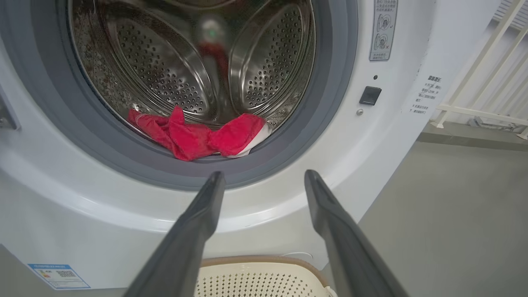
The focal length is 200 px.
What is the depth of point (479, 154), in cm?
119.7
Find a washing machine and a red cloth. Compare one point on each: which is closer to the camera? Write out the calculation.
Washing machine: at (361, 58), depth ≈ 21.3 cm
Red cloth: at (189, 139), depth ≈ 30.3 cm
Compare the depths: 21.3 < 30.3
Closer to the camera: washing machine
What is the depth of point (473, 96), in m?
1.252
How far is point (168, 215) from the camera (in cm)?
30.2
